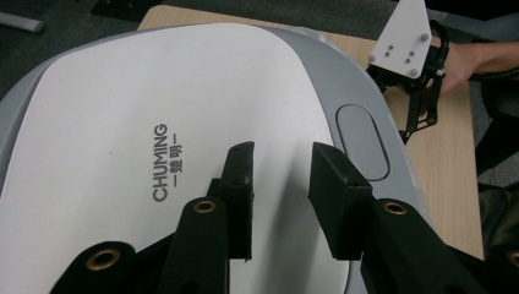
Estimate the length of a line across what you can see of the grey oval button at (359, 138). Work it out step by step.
Actual size: about 3.9 cm
Opposite edges: (348, 106), (375, 179)
Size in pixels = sqrt((375 - 348)^2 + (179 - 106)^2) = 78 px
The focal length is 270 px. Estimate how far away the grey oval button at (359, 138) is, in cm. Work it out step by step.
Depth = focal length * actual size / size in pixels = 270 * 3.9 / 78 = 13.5 cm
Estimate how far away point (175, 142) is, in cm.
12.6
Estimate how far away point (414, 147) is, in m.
0.395
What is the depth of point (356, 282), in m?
0.093
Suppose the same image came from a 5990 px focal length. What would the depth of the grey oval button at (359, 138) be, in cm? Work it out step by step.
Depth = focal length * actual size / size in pixels = 5990 * 3.9 / 78 = 299.5 cm
